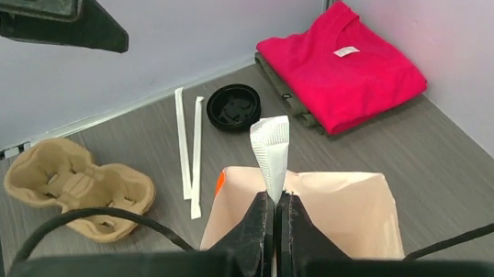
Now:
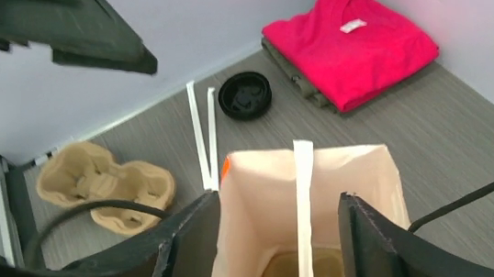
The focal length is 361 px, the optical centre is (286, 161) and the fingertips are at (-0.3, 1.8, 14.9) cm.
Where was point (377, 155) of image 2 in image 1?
[374, 183]
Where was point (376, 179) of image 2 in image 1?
[369, 206]
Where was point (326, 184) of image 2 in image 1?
[319, 207]
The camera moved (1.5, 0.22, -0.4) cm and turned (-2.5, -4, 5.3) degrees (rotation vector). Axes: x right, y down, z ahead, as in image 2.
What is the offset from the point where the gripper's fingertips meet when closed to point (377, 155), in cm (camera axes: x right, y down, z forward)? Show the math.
Match in image 1: (374, 183)
Lens distortion: small
Without the rotation = (374, 183) rotated by (2.5, 4, -5.3) degrees = (402, 158)
Disparity in x = 402 - 377 = 25 px
Pixels from centre = 402 - 286 = 116 px
Depth = (focal length * move right - pixels from centre * move ahead) / disparity = (361 * 1.5 - 116 * (-0.4)) / 25 = (541.5 - (-46.4)) / 25 = 587.9 / 25 = 23.5 cm
Right of the camera = (x - centre x) * depth / focal length = (377 - 286) * 23.5 / 361 = 5.9 cm
Down from the camera = (y - centre y) * depth / focal length = (155 - 161) * 23.5 / 361 = -0.4 cm
Offset = (right, down, depth) - fingertips = (5.9, -0.4, 23.5) - (-0.3, 1.8, 14.9) = (6.2, -2.2, 8.6) cm
Would the fingertips close on that exact spot? no
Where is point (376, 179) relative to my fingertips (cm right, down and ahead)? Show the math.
Match in image 1: (369, 206)
Lens distortion: small
Without the rotation = (369, 206) rotated by (2.5, 4, -5.3) degrees = (399, 182)
Disparity in x = 399 - 376 = 23 px
Pixels from centre = 399 - 286 = 113 px
Depth = (focal length * move right - pixels from centre * move ahead) / disparity = (361 * 1.5 - 113 * (-0.4)) / 23 = (541.5 - (-45.2)) / 23 = 586.7 / 23 = 25.5 cm
Right of the camera = (x - centre x) * depth / focal length = (376 - 286) * 25.5 / 361 = 6.4 cm
Down from the camera = (y - centre y) * depth / focal length = (179 - 161) * 25.5 / 361 = 1.3 cm
Offset = (right, down, depth) - fingertips = (6.4, 1.3, 25.5) - (-0.3, 1.8, 14.9) = (6.7, -0.5, 10.6) cm
Would the fingertips close on that exact spot? no
